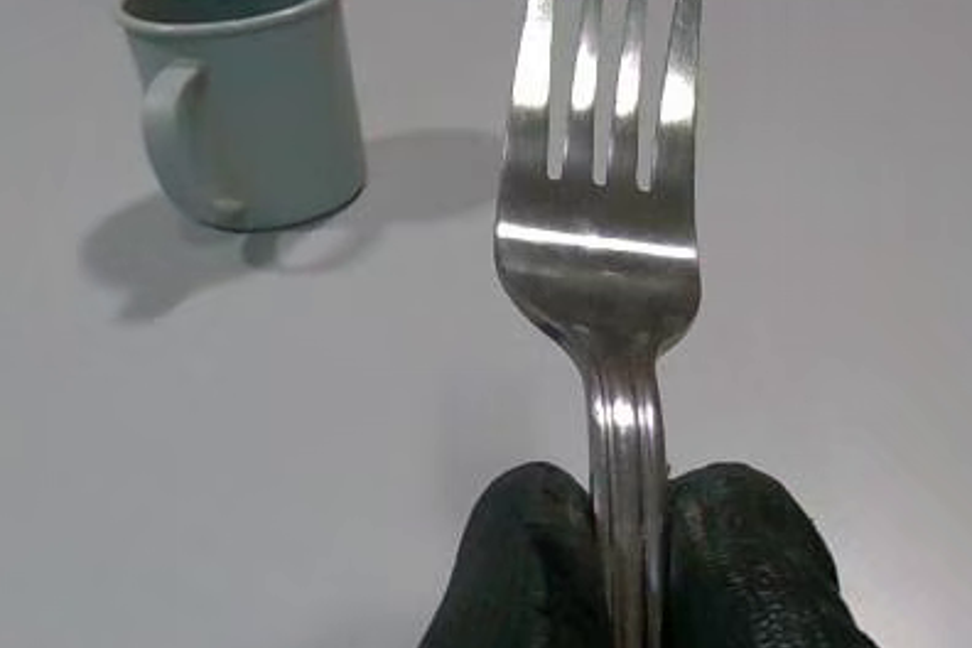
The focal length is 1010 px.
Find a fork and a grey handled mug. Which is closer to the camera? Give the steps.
Fork: pixel (595, 236), depth ~ 12.0 cm
Grey handled mug: pixel (241, 42), depth ~ 32.5 cm
Depths: 12.0 < 32.5
Answer: fork
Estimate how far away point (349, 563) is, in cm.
25.0
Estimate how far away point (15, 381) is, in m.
0.317
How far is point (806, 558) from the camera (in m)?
0.077
